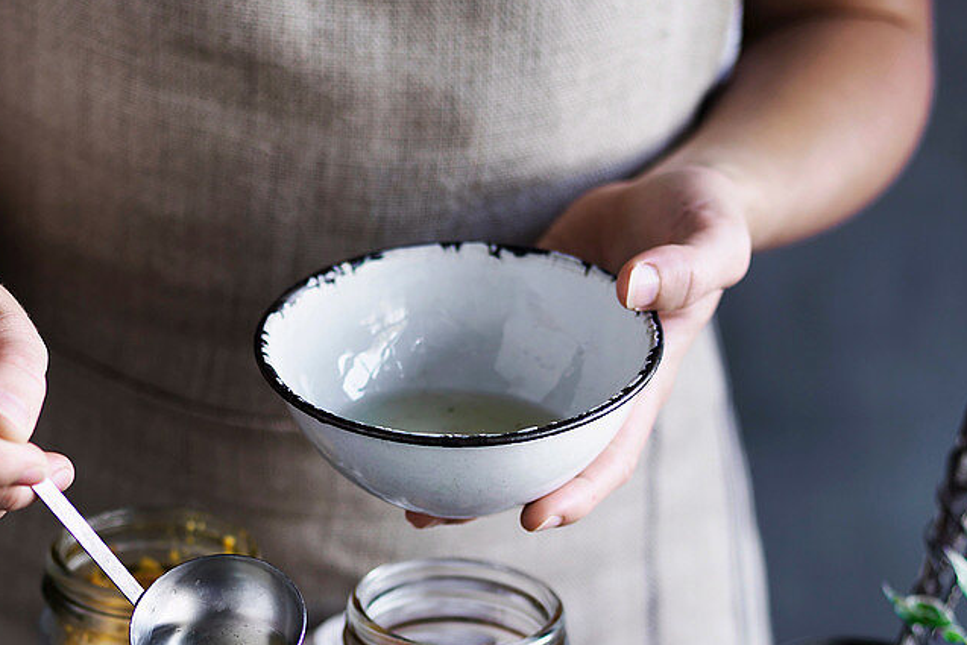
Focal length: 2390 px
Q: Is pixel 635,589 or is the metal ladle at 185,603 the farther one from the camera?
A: Pixel 635,589, it's more distant.
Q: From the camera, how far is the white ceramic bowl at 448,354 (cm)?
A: The depth is 76.7 centimeters.
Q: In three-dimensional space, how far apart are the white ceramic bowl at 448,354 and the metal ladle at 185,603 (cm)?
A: About 13.0 centimeters, straight-line.
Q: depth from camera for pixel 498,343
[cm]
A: The depth is 76.4 centimeters.
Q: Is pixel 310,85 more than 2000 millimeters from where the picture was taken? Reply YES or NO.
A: NO.
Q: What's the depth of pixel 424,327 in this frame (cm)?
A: Estimated at 76.7 centimeters.
